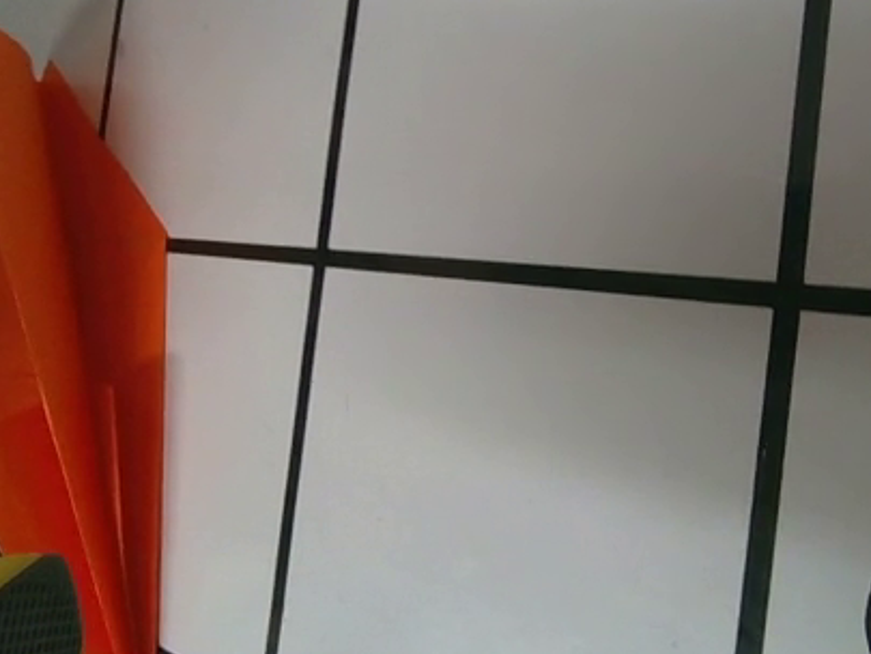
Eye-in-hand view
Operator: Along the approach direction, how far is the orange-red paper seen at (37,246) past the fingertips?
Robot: Around 138 millimetres.
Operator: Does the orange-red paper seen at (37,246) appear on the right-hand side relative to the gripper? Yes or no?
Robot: No.
